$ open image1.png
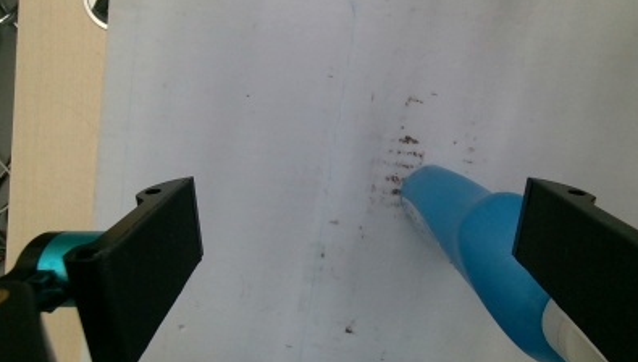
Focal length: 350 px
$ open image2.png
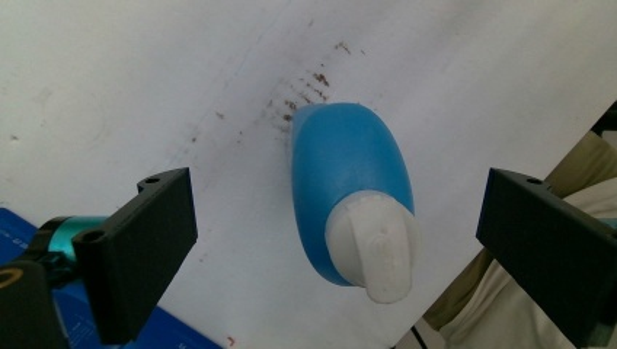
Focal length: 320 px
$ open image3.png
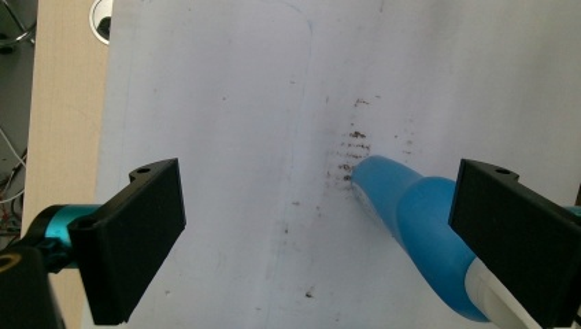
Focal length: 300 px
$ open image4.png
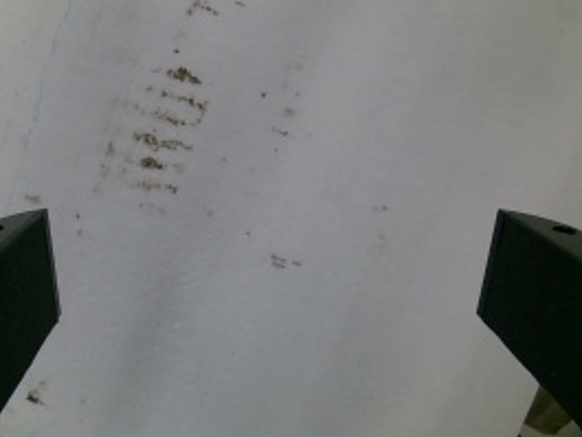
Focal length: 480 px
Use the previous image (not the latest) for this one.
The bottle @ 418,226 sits 6in from the camera.
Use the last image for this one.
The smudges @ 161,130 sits 9in from the camera.
